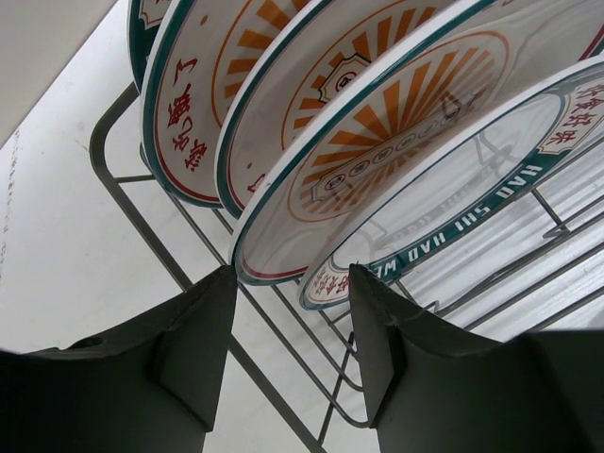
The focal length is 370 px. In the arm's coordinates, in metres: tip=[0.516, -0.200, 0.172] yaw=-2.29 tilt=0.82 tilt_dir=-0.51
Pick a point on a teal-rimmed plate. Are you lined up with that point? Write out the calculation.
Teal-rimmed plate: at (492, 162)
Spot straight below the gripper: (311, 255)
Gap right in the picture ≈ 0.098 m
Gap up in the picture ≈ 0.050 m
Picture right, in the arm's axes = (cos(yaw), sin(yaw)) = (cos(-2.29), sin(-2.29)) = (-0.659, -0.752)
Picture up, in the arm's axes = (-sin(yaw), cos(yaw)) = (0.752, -0.659)
Move = gap right × picture right + gap up × picture up = 0.098 × (-0.659, -0.752) + 0.050 × (0.752, -0.659) = (-0.027, -0.107) m
Goal = tip + move = (0.516, -0.200) + (-0.027, -0.107) = (0.489, -0.307) m
Distance to move = √((-0.027)² + (-0.107)²) = 0.110 m
Lined up (within 0.02 m)? 0.110 ≥ 0.02, so no
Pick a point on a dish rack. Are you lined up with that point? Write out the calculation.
Dish rack: at (559, 235)
Spot straight below the gripper: (311, 255)
Gap right in the picture ≈ 0.160 m
Gap up in the picture ≈ 0.001 m
Picture right, in the arm's axes = (cos(yaw), sin(yaw)) = (cos(-2.29), sin(-2.29)) = (-0.659, -0.752)
Picture up, in the arm's axes = (-sin(yaw), cos(yaw)) = (0.752, -0.659)
Move = gap right × picture right + gap up × picture up = 0.160 × (-0.659, -0.752) + 0.001 × (0.752, -0.659) = (-0.105, -0.121) m
Goal = tip + move = (0.516, -0.200) + (-0.105, -0.121) = (0.411, -0.321) m
Distance to move = √((-0.105)² + (-0.121)²) = 0.160 m
Lined up (within 0.02 m)? 0.160 ≥ 0.02, so no
